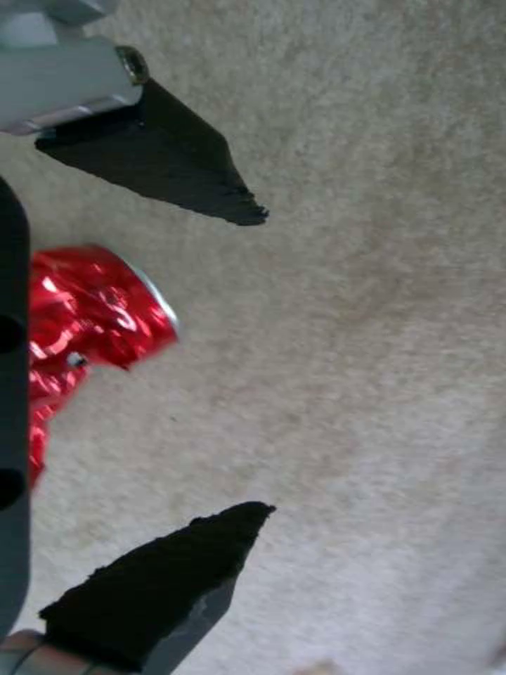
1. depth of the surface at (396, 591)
The depth is 43.0 centimeters.
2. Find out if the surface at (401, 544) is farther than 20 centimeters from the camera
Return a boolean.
True
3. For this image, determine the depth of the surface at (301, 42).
Somewhere near 16.0 centimeters.
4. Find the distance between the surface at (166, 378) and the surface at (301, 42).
18.0 centimeters or so.
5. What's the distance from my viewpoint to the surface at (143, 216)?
Around 16.8 centimeters.
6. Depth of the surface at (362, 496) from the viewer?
The surface at (362, 496) sits about 33.2 centimeters away.
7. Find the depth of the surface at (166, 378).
20.8 centimeters, roughly.
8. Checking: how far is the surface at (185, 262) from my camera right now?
The camera is 18.3 centimeters from the surface at (185, 262).
